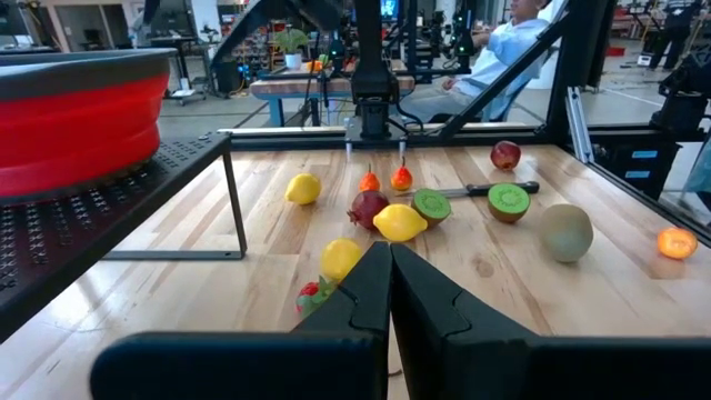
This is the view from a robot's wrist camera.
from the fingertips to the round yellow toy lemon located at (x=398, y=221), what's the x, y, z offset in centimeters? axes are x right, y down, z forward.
(3.6, 0.1, 30.1)

